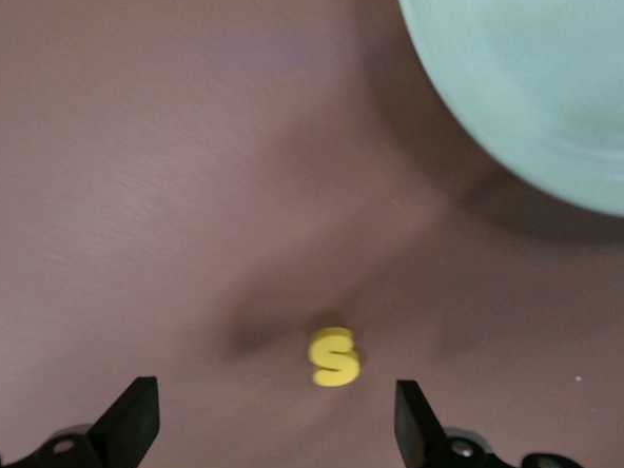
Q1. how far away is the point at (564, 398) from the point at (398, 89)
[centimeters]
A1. 15.8 cm

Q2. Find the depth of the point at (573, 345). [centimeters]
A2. 18.0 cm

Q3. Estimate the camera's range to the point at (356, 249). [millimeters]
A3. 173 mm

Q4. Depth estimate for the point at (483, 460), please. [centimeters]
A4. 10.0 cm

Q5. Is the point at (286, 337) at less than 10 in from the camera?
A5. yes

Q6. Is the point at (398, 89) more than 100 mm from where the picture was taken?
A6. yes

